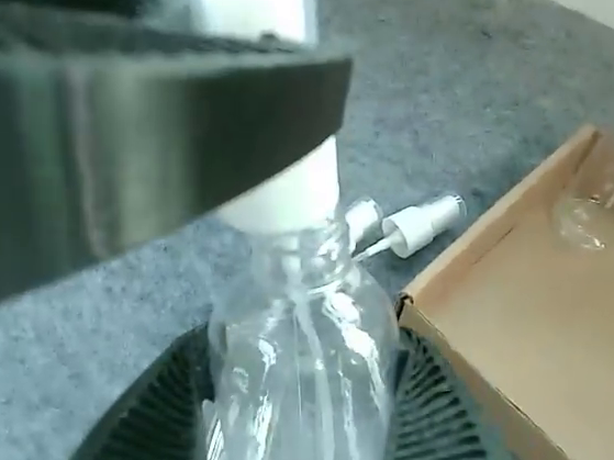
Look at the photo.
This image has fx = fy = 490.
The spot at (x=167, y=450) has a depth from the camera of 0.083 m.
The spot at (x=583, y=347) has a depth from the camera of 0.227 m.
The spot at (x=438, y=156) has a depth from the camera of 0.295 m.
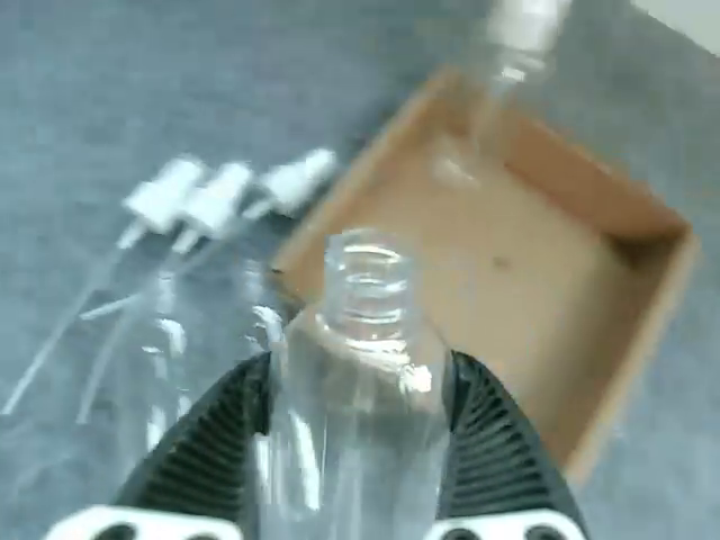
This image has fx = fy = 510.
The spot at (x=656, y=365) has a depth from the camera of 0.269 m.
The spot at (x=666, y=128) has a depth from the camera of 0.324 m.
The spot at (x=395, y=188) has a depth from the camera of 0.285 m.
